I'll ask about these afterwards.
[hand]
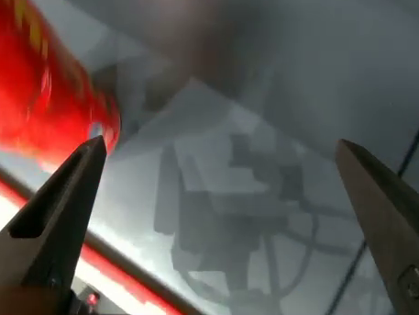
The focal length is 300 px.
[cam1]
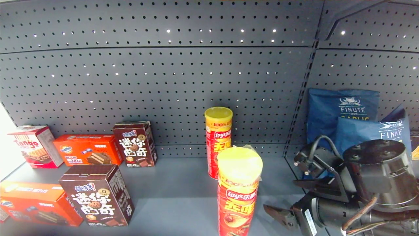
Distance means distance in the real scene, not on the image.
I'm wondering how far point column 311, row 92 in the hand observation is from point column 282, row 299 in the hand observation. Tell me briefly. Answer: About 6.2 inches apart.
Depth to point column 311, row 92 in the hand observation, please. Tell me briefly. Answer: Estimated at 9.7 inches.
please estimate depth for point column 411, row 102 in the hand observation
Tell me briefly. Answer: It's 10.0 inches away.
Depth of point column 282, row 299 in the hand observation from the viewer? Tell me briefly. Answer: 8.0 inches.
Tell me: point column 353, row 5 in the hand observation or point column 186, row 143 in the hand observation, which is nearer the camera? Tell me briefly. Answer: Point column 186, row 143 in the hand observation is closest.
